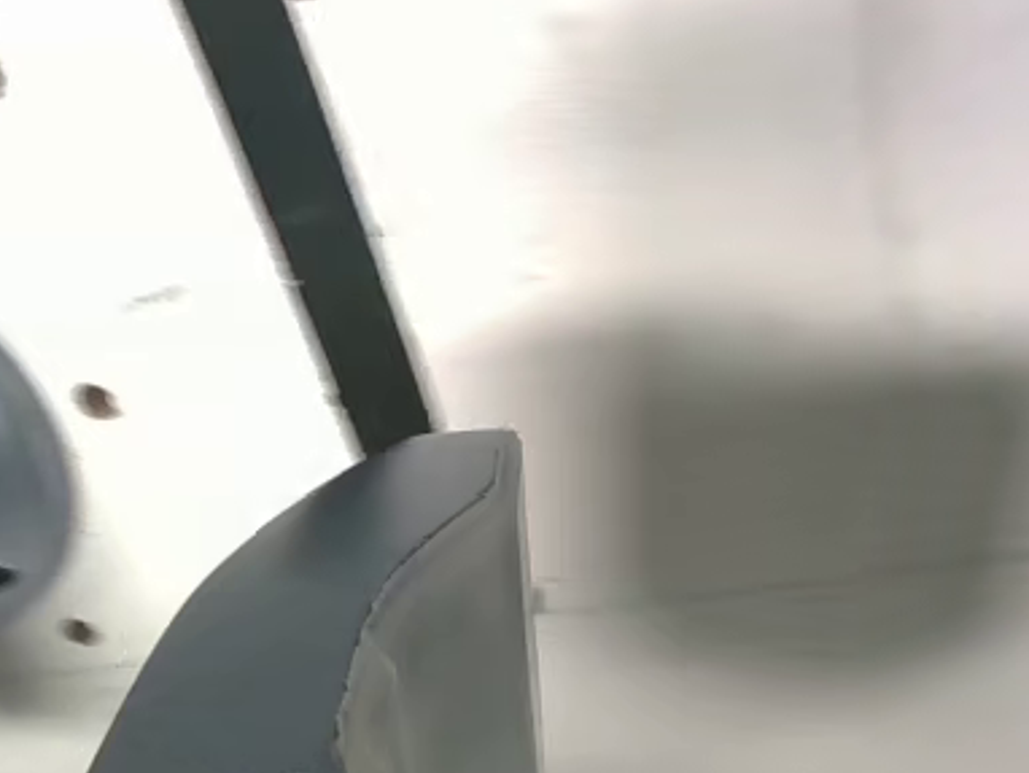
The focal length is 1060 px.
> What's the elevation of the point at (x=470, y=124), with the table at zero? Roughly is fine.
about 0 inches
